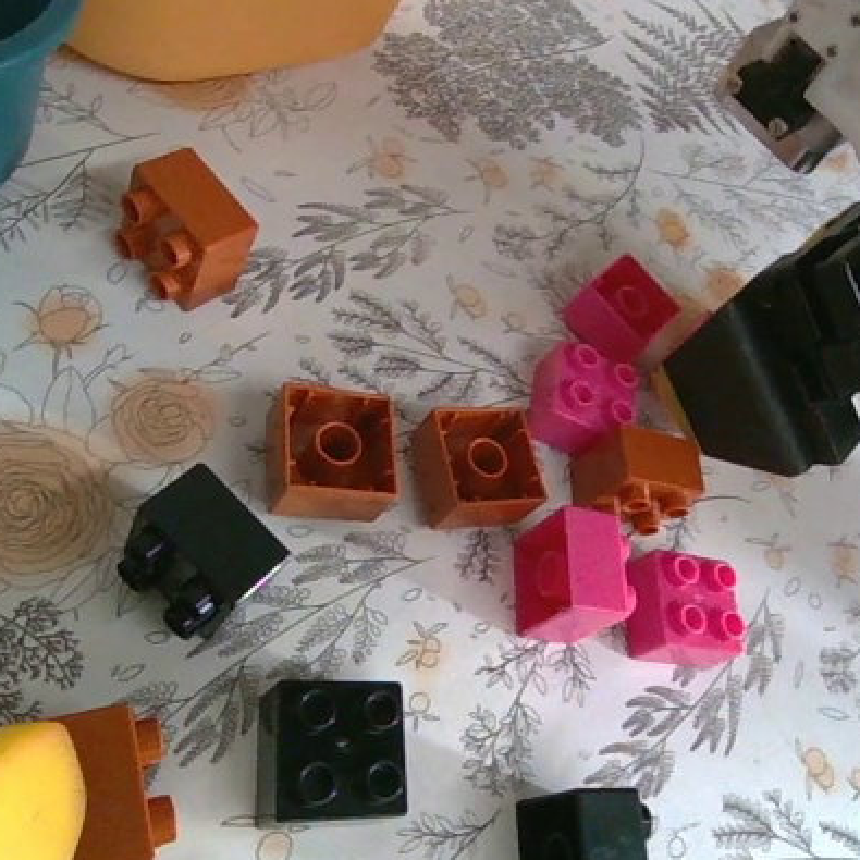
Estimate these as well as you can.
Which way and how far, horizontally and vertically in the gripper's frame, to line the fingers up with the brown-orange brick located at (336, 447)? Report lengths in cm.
Left by 4.3cm and down by 3.2cm.
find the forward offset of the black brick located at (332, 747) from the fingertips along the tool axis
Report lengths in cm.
~7.7cm.
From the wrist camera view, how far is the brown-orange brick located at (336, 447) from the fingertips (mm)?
~154mm.
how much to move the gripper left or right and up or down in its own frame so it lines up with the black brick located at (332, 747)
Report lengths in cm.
Left by 3.7cm and down by 7.7cm.
